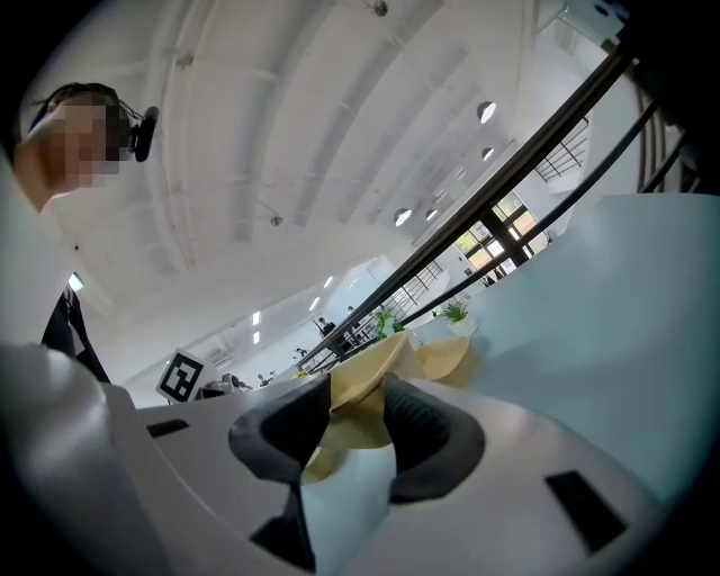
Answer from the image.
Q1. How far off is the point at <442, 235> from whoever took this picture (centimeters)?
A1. 59.3 cm.

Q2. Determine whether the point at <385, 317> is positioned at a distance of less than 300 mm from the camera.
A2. No.

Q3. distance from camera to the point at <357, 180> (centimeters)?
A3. 368.2 cm.

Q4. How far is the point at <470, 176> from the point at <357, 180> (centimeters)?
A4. 360.2 cm.

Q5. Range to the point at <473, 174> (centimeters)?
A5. 401.7 cm.

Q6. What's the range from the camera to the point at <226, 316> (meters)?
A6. 2.226 m.

